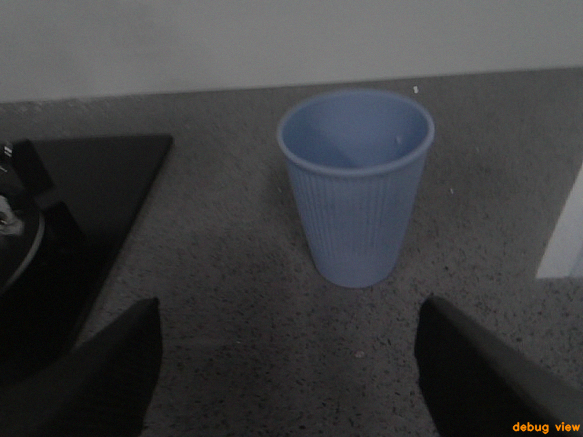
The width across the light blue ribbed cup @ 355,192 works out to 0.072 m.
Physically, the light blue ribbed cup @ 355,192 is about 0.114 m in length.
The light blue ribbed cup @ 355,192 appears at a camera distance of 0.212 m.
